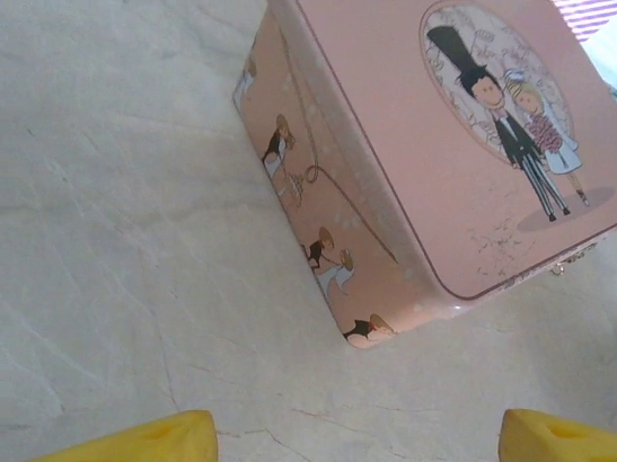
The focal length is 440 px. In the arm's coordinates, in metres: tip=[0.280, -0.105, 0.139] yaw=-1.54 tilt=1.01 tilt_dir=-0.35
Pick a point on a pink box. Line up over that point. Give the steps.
Pink box: pixel (371, 142)
Where the gripper would land: (210, 459)
Error right in the picture: about 0.029 m
Error up in the picture: about 0.117 m
Picture right, in the arm's axes = (cos(yaw), sin(yaw)) = (cos(-1.54), sin(-1.54)) = (0.031, -1.000)
Picture up, in the arm's axes = (-sin(yaw), cos(yaw)) = (1.000, 0.031)
Move = error right * picture right + error up * picture up = 0.029 * (0.031, -1.000) + 0.117 * (1.000, 0.031) = (0.118, -0.025) m
Goal = tip + move = (0.280, -0.105) + (0.118, -0.025) = (0.398, -0.130) m
Length of the move = sqrt(0.118^2 + (-0.025)^2) = 0.121 m
Lined up before moving (within 0.02 m)? 0.121 >= 0.02, so no
